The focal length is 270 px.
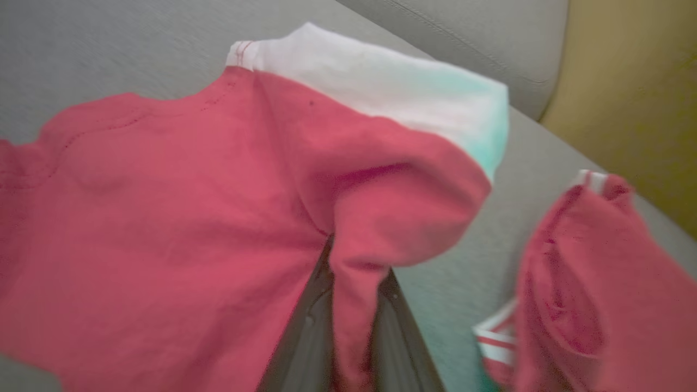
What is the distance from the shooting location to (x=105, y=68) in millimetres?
172

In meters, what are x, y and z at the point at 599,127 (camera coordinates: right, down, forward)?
(0.333, -0.120, 0.344)

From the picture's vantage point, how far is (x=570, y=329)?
0.13 meters

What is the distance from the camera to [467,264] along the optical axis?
16.4cm

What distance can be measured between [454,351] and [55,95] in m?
0.28

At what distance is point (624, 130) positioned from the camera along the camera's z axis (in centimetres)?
32.3

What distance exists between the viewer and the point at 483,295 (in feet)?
0.52

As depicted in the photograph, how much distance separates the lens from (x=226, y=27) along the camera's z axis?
0.22m

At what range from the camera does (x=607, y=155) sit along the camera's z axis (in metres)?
0.35

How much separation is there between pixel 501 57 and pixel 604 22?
0.22m

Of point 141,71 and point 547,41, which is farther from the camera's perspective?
point 547,41

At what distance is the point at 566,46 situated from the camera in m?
0.52

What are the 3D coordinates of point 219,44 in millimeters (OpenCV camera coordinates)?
(-101, -136, 206)

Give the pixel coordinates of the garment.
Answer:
(354, 294)

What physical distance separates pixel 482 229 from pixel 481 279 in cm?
3.6

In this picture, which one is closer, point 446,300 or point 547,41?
point 446,300

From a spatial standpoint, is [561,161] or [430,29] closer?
[561,161]

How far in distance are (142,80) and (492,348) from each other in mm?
268
